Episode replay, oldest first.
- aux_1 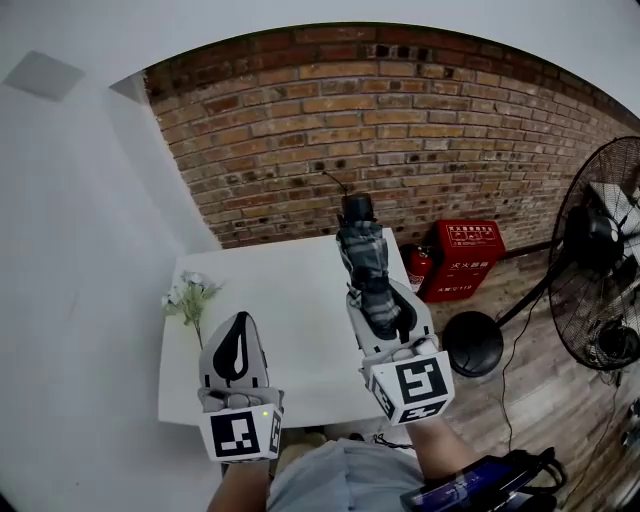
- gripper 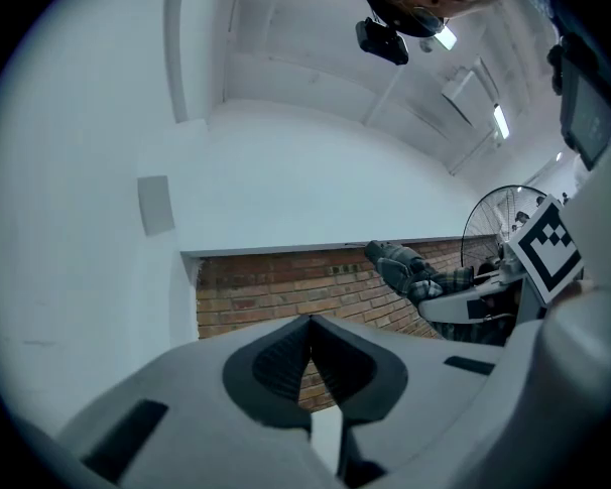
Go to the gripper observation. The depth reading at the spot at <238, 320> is six hundred twenty-seven millimetres.
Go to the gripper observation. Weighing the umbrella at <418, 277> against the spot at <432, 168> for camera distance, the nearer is the umbrella at <418, 277>.
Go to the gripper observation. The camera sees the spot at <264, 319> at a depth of six hundred sixty millimetres.
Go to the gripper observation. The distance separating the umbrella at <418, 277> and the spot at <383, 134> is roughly two thousand four hundred forty-one millimetres.
